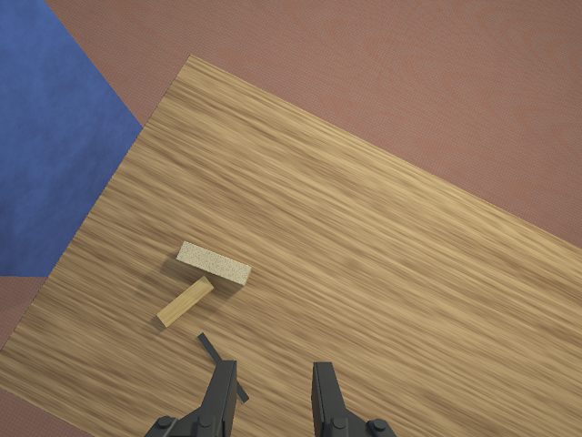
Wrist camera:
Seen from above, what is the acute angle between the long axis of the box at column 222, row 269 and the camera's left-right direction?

Approx. 21°.

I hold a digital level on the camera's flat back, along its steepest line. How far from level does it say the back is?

Approx. 11°.

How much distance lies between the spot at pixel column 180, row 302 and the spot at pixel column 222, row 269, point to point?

Approx. 7.2 cm.

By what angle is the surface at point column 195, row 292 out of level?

Approx. 0°.

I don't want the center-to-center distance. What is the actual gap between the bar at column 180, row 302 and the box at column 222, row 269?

Approx. 0.7 cm.

